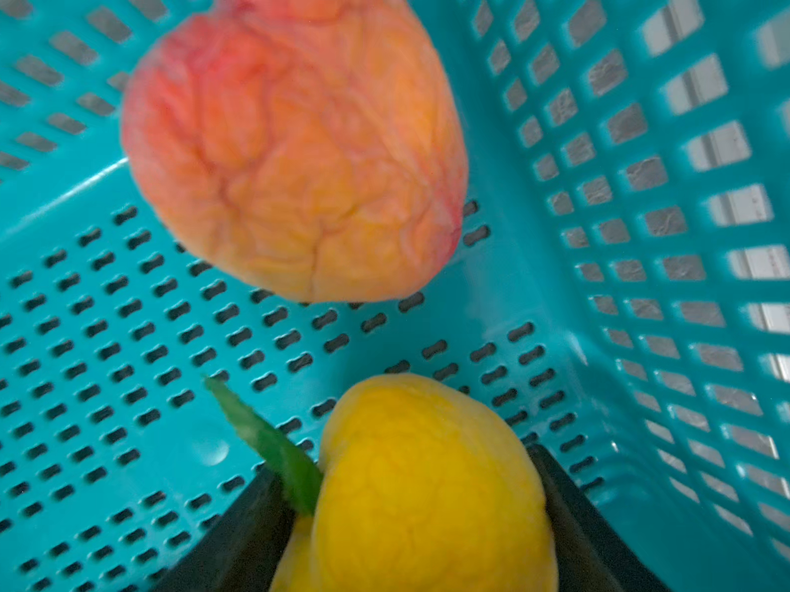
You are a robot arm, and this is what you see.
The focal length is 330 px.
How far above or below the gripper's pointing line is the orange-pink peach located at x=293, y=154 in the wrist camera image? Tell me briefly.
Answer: Approximately 8.2 cm up.
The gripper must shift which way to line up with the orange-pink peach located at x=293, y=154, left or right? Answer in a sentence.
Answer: That's left.
